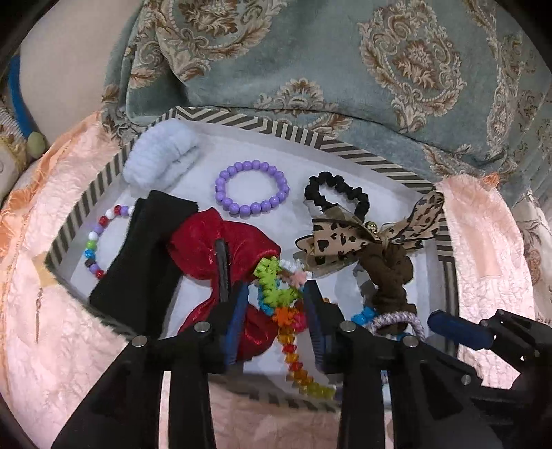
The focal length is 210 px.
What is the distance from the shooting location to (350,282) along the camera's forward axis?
6.15 inches

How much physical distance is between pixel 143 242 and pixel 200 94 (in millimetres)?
209

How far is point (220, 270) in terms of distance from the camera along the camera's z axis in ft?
0.409

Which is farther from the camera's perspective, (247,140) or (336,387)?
(247,140)

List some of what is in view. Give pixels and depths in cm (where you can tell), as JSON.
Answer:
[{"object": "shallow tray", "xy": [348, 147], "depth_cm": 20.4}, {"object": "pale blue fuzzy band", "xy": [162, 152]}, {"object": "multicoloured bead bracelet", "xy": [92, 242]}, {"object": "purple bead bracelet", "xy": [252, 188]}, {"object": "black headband", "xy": [138, 256], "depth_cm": 11.3}, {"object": "black scrunchie", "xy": [348, 190], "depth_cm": 20.0}]

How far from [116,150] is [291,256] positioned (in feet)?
0.892

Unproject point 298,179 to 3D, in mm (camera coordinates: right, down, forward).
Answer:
(22, -52, 205)

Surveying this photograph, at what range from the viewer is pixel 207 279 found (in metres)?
0.144

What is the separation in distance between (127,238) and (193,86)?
0.682 feet

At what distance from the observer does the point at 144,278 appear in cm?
10.9

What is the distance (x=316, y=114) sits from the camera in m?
0.242

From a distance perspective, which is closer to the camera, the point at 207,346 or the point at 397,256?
the point at 207,346

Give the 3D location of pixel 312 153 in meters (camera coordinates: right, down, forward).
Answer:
(0.039, -0.086, 0.219)

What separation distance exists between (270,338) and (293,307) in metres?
0.026

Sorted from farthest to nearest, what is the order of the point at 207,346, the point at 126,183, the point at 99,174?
the point at 126,183
the point at 99,174
the point at 207,346

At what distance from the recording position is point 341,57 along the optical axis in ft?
0.653

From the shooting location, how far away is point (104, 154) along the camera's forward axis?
0.688ft

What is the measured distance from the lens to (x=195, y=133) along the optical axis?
18.6cm
